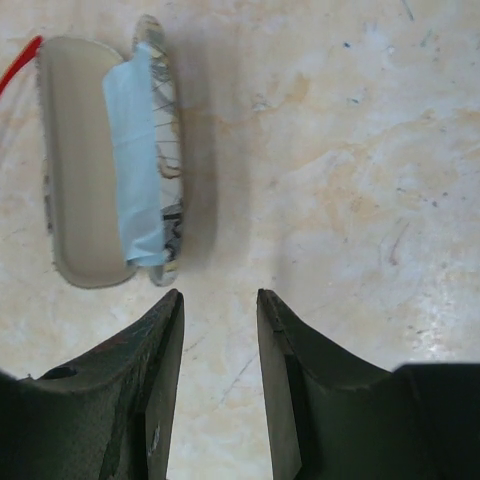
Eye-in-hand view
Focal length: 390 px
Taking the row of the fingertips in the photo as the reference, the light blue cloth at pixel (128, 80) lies above it.
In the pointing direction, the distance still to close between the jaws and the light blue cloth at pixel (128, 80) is 16 cm.
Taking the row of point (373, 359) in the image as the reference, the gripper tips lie above it.
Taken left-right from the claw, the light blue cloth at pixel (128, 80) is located 6 cm left.
